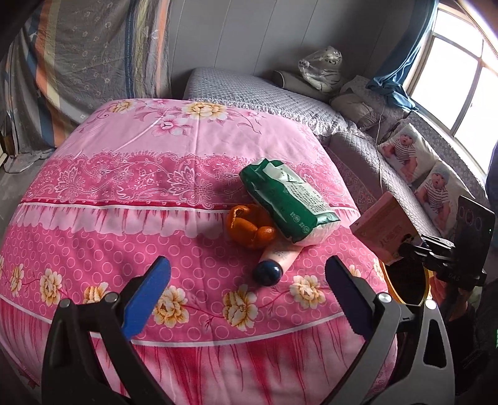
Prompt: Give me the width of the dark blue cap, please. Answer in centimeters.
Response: 3.2

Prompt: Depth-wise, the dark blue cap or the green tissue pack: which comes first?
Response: dark blue cap

